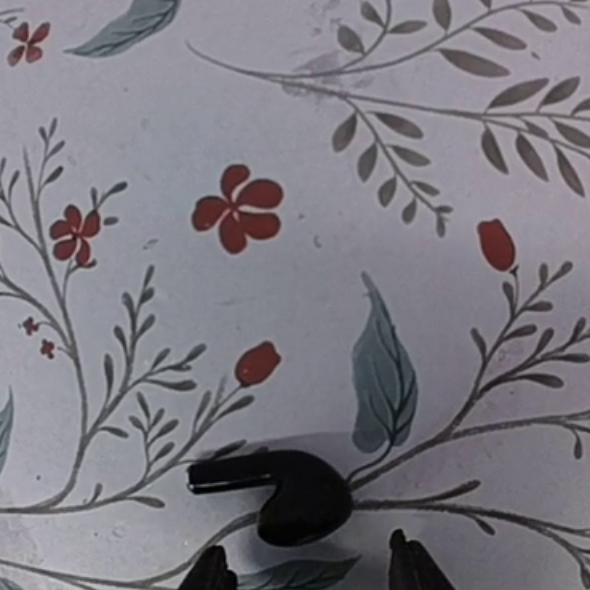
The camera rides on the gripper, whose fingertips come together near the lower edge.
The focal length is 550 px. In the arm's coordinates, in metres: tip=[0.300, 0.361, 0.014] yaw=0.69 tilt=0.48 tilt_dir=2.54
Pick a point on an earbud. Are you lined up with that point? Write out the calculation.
Earbud: pixel (307, 507)
Going straight down, the gripper lands at: (315, 553)
Offset right in the picture ≈ -0.001 m
Offset up in the picture ≈ 0.011 m
Picture right, in the arm's axes = (cos(yaw), sin(yaw)) = (cos(0.69), sin(0.69)) = (0.771, 0.637)
Picture up, in the arm's axes = (-sin(yaw), cos(yaw)) = (-0.637, 0.771)
Move = offset right × picture right + offset up × picture up = -0.001 × (0.771, 0.637) + 0.011 × (-0.637, 0.771) = (-0.008, 0.008) m
New position = tip + move = (0.300, 0.361) + (-0.008, 0.008) = (0.292, 0.369) m
Length of the move = √((-0.008)² + 0.008²) = 0.011 m
Lined up (within 0.02 m)? 0.011 < 0.02, so yes
